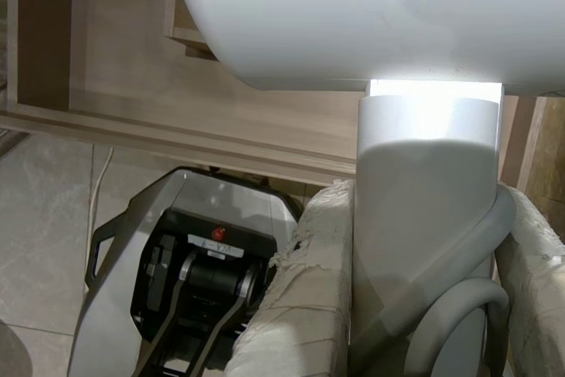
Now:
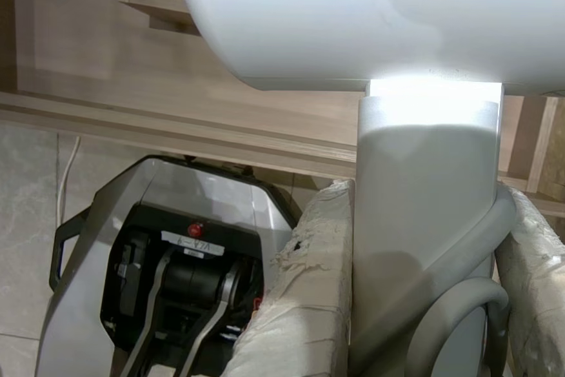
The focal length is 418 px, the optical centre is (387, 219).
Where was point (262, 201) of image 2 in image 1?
[279, 208]
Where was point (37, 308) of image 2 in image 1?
[67, 305]
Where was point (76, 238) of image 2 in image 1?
[111, 240]
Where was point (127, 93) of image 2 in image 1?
[163, 112]
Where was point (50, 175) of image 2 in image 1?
[85, 183]
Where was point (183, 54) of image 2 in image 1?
[213, 79]
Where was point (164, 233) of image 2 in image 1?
[190, 236]
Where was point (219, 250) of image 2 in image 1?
[239, 252]
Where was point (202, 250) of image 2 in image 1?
[224, 252]
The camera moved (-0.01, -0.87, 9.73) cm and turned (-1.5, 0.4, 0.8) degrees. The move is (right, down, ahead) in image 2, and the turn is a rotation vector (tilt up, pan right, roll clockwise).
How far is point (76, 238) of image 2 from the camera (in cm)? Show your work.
Match in image 1: (111, 240)
Lens distortion: small
Corrected for the turn = (111, 240) rotated by (1.5, -0.4, -0.8) degrees = (107, 233)
Parallax in x = 107 − 76 = 31 px
Pixels from centre = 107 − 387 = -280 px
Depth = (focal length × move right − pixels from centre × move ahead) / parallax = (418 × (-0.01) − (-280) × 9.73) / 31 = (-4.18 − (-2724.4)) / 31 = 2720.22 / 31 = 87.7 cm
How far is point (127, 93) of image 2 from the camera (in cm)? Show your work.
Match in image 1: (163, 112)
Lens distortion: small
Corrected for the turn = (163, 112) rotated by (1.5, -0.4, -0.8) degrees = (156, 103)
Parallax in x = 156 − 127 = 29 px
Pixels from centre = 156 − 387 = -231 px
Depth = (focal length × move right − pixels from centre × move ahead) / parallax = (418 × (-0.01) − (-231) × 9.73) / 29 = (-4.18 − (-2247.63)) / 29 = 2243.45 / 29 = 77.4 cm
